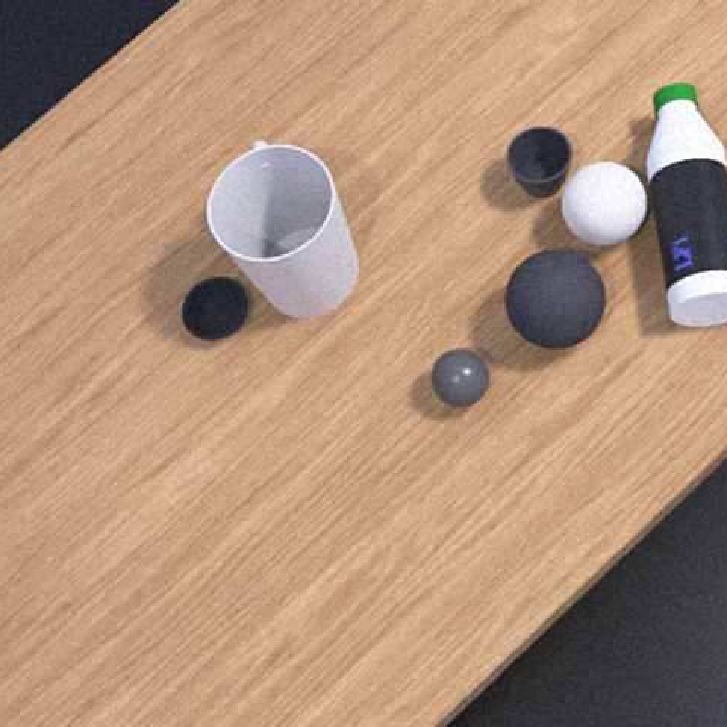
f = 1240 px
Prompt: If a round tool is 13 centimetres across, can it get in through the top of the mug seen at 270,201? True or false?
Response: false

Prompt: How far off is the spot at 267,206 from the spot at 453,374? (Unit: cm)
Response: 19

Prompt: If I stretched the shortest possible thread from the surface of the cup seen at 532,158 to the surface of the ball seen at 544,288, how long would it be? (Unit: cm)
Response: 6

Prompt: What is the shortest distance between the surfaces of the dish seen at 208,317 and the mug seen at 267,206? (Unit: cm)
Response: 1

